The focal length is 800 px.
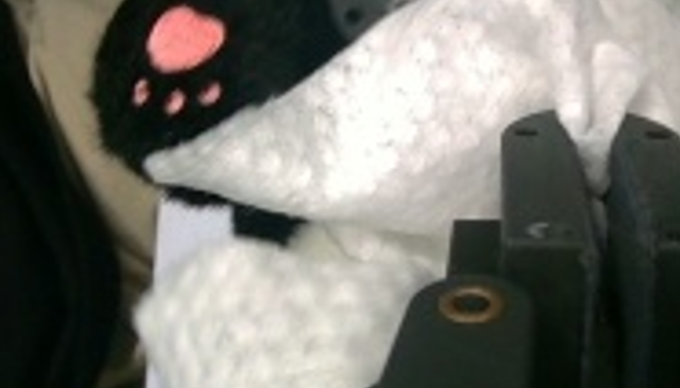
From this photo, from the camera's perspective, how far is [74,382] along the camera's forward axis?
354 millimetres

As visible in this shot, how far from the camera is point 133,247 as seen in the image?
377mm

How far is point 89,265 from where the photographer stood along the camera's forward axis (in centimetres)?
36.0

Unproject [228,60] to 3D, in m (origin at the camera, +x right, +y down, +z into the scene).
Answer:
(-0.017, -0.021, 0.128)

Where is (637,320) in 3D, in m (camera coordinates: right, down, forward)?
(0.028, 0.012, 0.074)

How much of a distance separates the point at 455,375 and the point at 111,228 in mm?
331

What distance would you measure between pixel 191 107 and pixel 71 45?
0.273 m

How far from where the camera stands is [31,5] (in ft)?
1.316

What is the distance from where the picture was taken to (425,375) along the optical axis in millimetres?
62

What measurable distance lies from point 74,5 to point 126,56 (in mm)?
277

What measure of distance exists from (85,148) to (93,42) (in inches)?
1.93

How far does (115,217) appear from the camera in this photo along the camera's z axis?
0.373 metres

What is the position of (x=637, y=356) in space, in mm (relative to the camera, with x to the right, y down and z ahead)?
(29, 16, 74)

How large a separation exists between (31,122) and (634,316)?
336 mm

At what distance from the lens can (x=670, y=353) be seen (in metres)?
0.071

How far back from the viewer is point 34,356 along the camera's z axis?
1.127 feet

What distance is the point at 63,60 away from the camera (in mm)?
378
